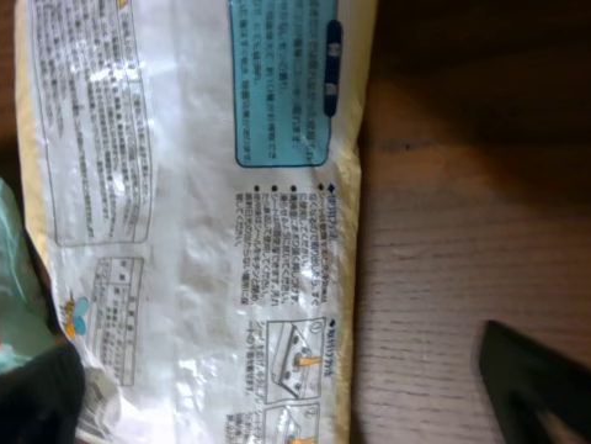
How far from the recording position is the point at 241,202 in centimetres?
12.7

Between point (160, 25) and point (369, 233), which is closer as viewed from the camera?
point (160, 25)

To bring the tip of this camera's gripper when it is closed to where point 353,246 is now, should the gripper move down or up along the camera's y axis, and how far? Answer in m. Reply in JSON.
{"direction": "up", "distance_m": 0.026}

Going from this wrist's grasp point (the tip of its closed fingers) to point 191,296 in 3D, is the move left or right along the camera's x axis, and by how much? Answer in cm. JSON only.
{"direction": "left", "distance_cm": 2.8}

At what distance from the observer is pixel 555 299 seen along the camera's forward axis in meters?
0.139

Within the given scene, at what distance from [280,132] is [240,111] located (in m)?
0.014

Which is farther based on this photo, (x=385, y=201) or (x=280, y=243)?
(x=385, y=201)

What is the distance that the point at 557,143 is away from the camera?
0.130 m

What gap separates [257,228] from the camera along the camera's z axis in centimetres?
12.7

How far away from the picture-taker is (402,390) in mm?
163

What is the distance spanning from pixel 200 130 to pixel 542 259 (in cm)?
12.0

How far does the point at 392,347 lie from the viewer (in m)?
0.160

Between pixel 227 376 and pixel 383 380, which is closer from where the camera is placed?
pixel 227 376

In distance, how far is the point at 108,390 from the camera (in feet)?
0.441

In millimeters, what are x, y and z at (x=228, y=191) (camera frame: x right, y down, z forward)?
(-22, -10, 127)

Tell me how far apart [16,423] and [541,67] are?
163 mm

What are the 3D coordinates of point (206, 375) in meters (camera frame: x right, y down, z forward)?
(-0.030, 0.052, 0.133)

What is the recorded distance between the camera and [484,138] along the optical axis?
0.136 metres

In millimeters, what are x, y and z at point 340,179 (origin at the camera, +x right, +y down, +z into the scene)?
(14, -13, 127)

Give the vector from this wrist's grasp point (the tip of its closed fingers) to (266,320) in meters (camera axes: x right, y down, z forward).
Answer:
(-0.003, -0.003, 0.036)

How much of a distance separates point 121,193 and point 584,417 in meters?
0.131

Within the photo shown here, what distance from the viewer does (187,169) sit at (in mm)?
128

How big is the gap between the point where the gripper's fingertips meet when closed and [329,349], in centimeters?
4.5

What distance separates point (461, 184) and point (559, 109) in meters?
0.035

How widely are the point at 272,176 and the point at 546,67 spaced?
0.090 meters
